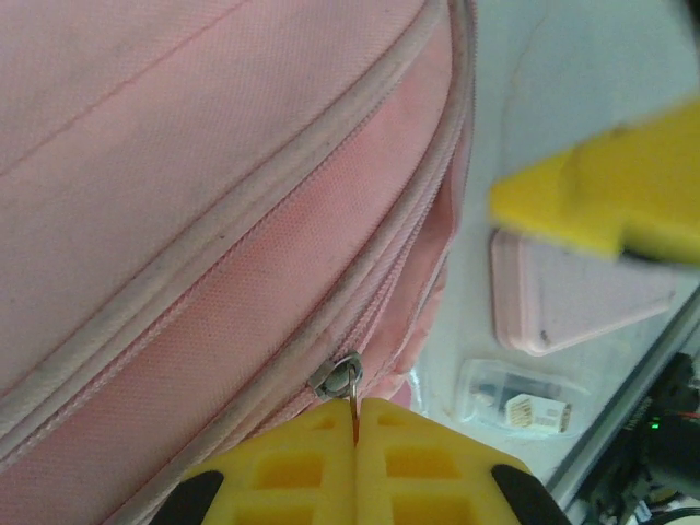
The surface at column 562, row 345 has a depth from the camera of 28.6 cm.
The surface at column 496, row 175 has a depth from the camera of 28.6 cm.
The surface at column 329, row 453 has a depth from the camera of 6.9 cm.
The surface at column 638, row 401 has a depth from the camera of 39.4 cm.
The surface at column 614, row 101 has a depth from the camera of 35.2 cm.
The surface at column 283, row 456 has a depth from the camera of 7.1 cm.
